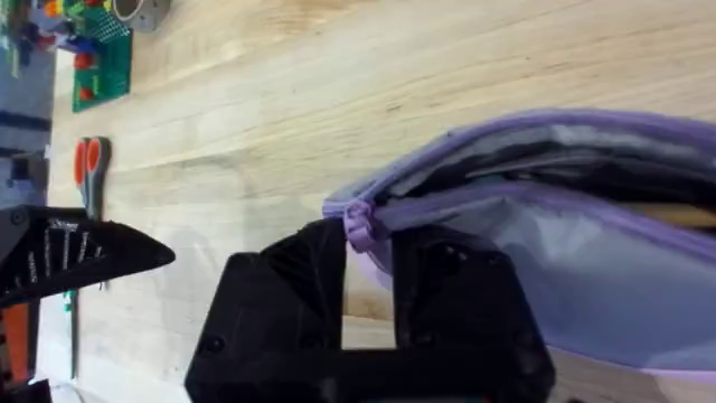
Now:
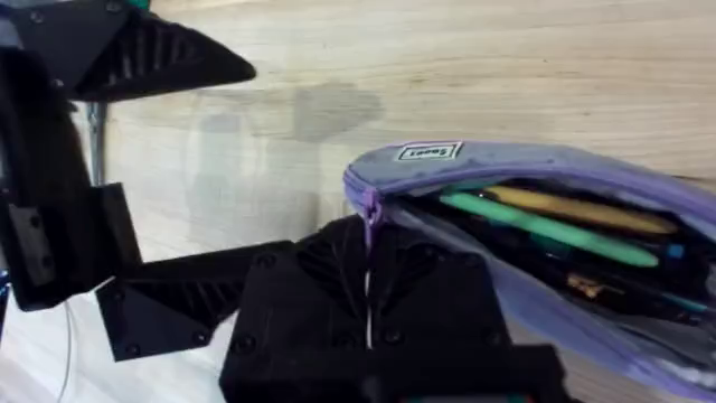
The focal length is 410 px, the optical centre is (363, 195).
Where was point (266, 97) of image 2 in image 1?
[246, 156]
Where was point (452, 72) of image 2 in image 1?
[428, 91]
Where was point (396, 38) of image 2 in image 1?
[364, 69]
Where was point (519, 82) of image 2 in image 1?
[504, 87]
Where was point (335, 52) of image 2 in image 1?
[305, 96]
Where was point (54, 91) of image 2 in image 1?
out of view
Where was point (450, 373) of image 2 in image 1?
on the gripper
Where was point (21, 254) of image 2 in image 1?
out of view
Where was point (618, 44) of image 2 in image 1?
[606, 22]
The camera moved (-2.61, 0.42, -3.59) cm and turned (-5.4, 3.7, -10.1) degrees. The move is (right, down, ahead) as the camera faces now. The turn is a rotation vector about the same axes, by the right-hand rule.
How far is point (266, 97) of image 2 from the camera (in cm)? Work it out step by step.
In image 1: (246, 156)
Lens distortion: small
Without the rotation = (246, 156) rotated by (5.4, -3.7, 10.1) degrees = (227, 92)
Disparity in x = 227 − 266 = -39 px
Pixels from centre = 227 − 363 = -136 px
Depth = (focal length × move right − pixels from centre × move ahead) / disparity = (410 × (-2.61) − (-136) × (-3.59)) / (-39) = (-1070.1 − 488.24) / (-39) = -1558.34 / (-39) = 40.0 cm
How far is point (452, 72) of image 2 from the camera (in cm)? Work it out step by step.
In image 1: (428, 91)
Lens distortion: small
Without the rotation = (428, 91) rotated by (5.4, -3.7, 10.1) degrees = (424, 61)
Disparity in x = 424 − 452 = -28 px
Pixels from centre = 424 − 363 = 61 px
Depth = (focal length × move right − pixels from centre × move ahead) / disparity = (410 × (-2.61) − 61 × (-3.59)) / (-28) = (-1070.1 − (-218.99)) / (-28) = -851.11 / (-28) = 30.4 cm
